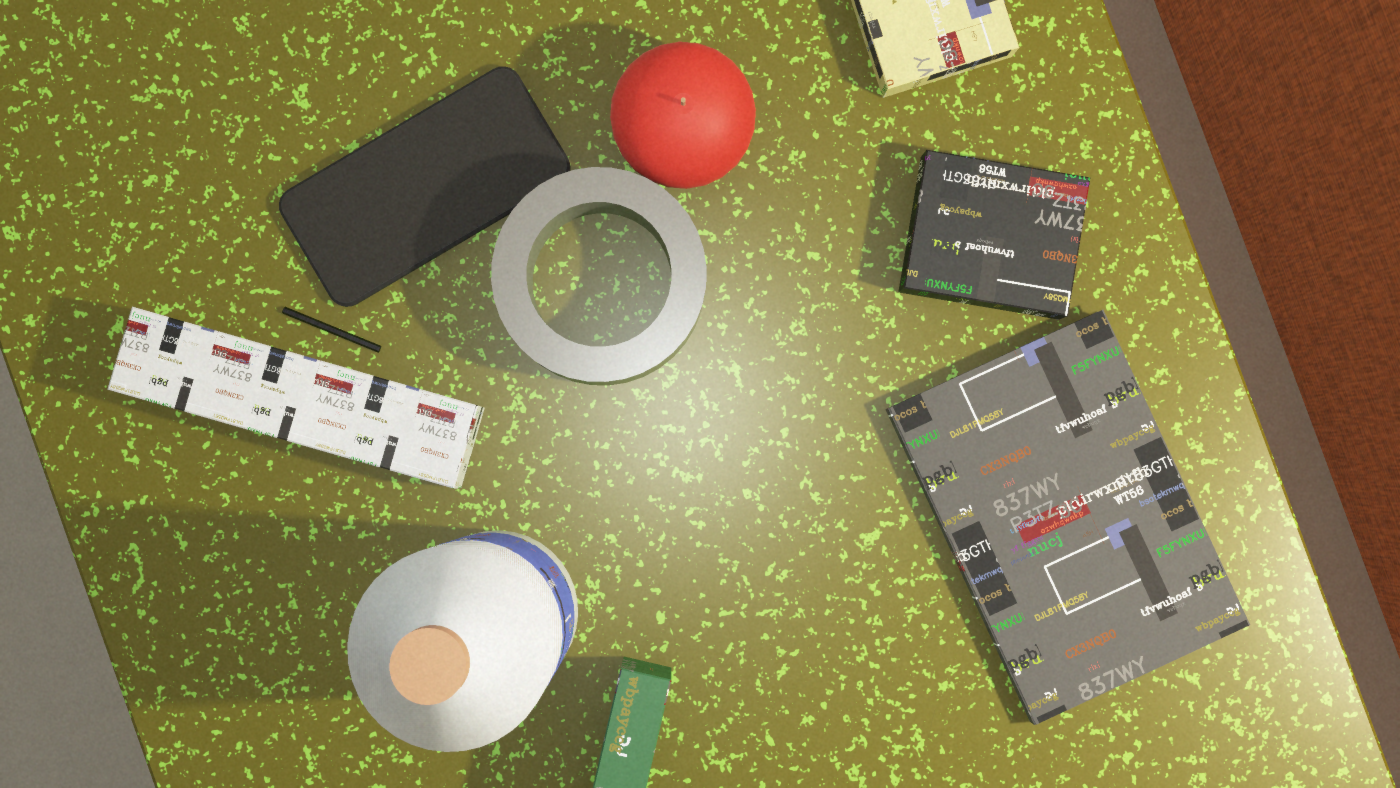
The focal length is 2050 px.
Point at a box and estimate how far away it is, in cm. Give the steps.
Location: (994, 234)
Edge pixels: (910, 220), (1078, 248)
Apparent size = sqrt((1078 - 910)**2 + (248 - 220)**2) = 170 px
True size ~ 9.1 cm
Depth = focal length * true size / apparent size = 2050 * 9.1 / 170 = 109.7 cm
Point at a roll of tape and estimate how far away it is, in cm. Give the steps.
Location: (566, 207)
Edge pixels: (523, 198), (677, 352)
Apparent size = sqrt((677 - 523)**2 + (352 - 198)**2) = 218 px
True size ~ 11.4 cm
Depth = focal length * true size / apparent size = 2050 * 11.4 / 218 = 107.2 cm
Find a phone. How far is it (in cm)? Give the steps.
Location: (422, 186)
Edge pixels: (306, 256), (542, 116)
Apparent size = sqrt((542 - 306)**2 + (256 - 116)**2) = 274 px
True size ~ 14.8 cm
Depth = focal length * true size / apparent size = 2050 * 14.8 / 274 = 110.7 cm
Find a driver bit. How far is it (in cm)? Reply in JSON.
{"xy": [331, 329], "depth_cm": 111.6}
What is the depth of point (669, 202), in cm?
107.6
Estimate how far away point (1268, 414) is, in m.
1.804
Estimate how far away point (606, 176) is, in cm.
107.6
